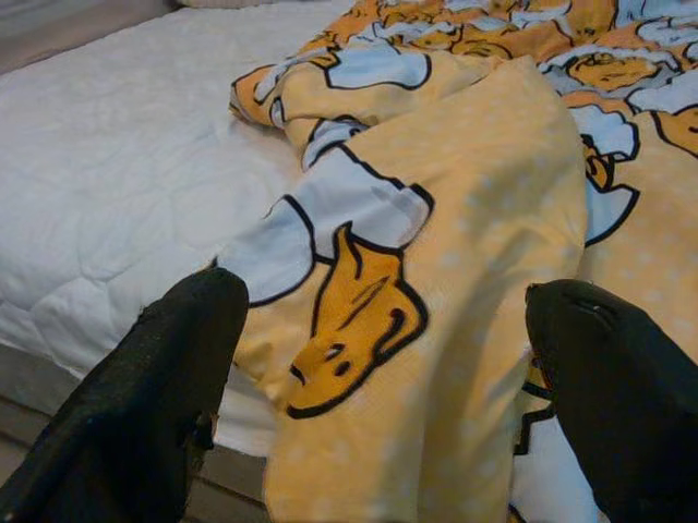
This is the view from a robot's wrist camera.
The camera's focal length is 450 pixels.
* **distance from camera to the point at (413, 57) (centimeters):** 52
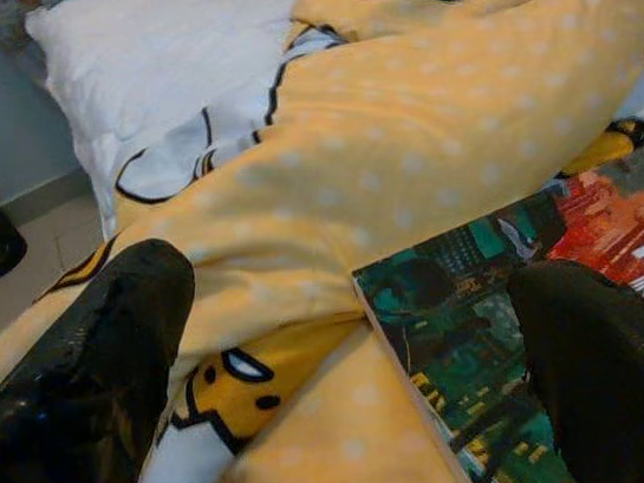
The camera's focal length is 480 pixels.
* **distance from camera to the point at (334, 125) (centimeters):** 26
